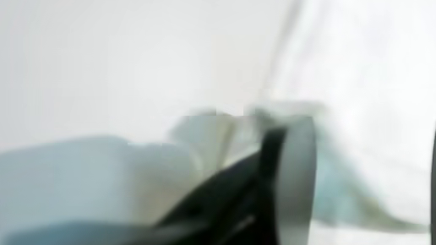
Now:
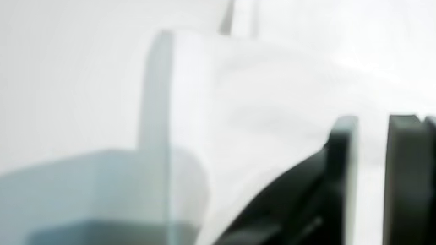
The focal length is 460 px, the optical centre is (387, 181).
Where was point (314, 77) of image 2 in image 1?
[368, 63]
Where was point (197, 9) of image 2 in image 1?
out of view
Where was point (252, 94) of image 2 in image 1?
[314, 73]
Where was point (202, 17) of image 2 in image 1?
out of view
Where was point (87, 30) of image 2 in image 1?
[182, 3]
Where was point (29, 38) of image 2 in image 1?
[135, 5]
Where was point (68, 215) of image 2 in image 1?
[155, 167]
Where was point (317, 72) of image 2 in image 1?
[371, 58]
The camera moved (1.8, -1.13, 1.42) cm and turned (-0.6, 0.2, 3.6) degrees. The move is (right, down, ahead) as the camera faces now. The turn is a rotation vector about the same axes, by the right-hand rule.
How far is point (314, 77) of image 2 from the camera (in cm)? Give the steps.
In image 1: (368, 63)
Lens distortion: small
Without the rotation = (368, 63) rotated by (0.6, -0.2, -3.6) degrees = (359, 59)
Parallax in x = 359 - 314 = 45 px
Pixels from centre = 359 - 387 = -28 px
Depth = (focal length · move right - pixels from centre · move ahead) / parallax = (460 · 1.8 - (-28) · 1.42) / 45 = (828 - (-39.76)) / 45 = 867.76 / 45 = 19.3 cm
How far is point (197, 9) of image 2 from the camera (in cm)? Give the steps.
In image 1: out of view, so can't triangulate
Depth ≈ 16.0 cm
